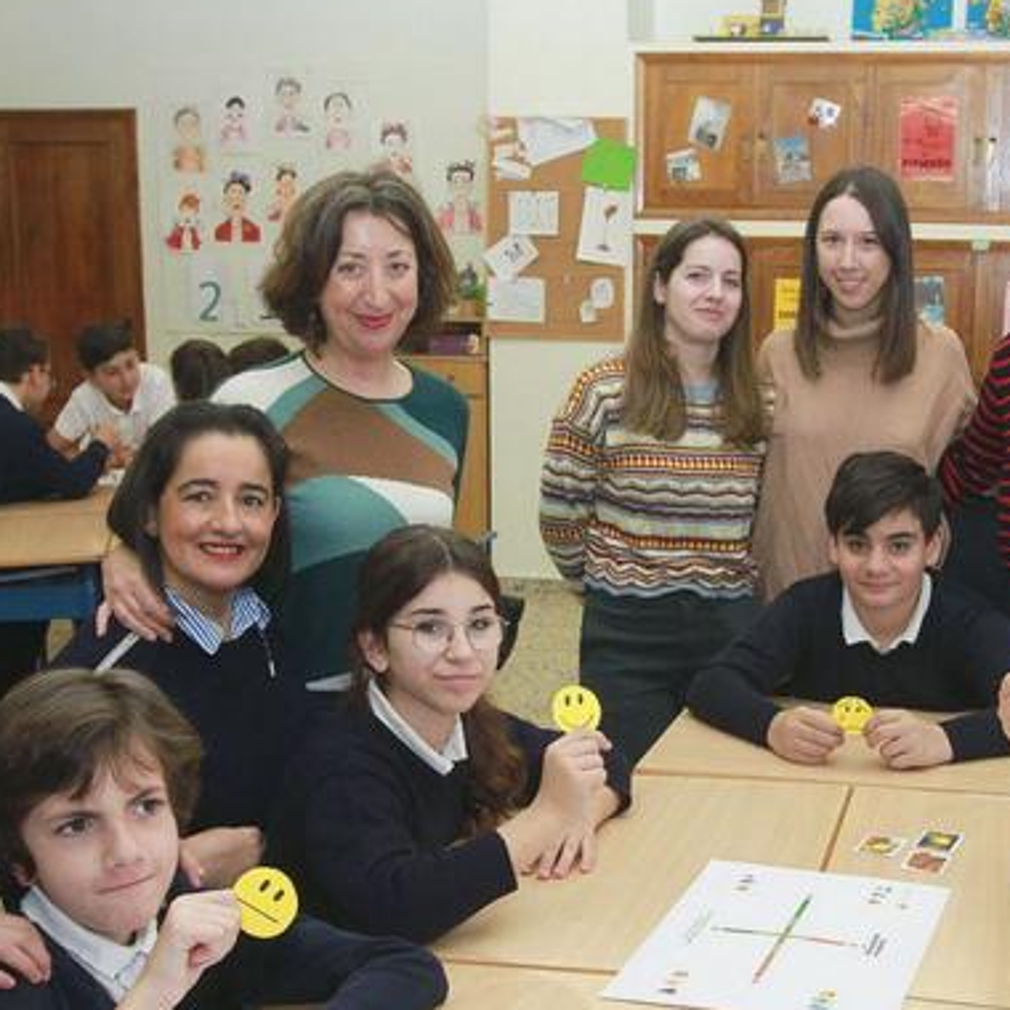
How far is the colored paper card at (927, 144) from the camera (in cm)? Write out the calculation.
Edge pixels: (928, 96), (928, 182)
Physical size ≈ 36.5 cm
Size in pixels = 182 - 96 = 86 px
Focal length ≈ 1620 px
Depth = focal length · physical size / size in pixels = 1620 · 36.5 / 86 = 687.6 cm
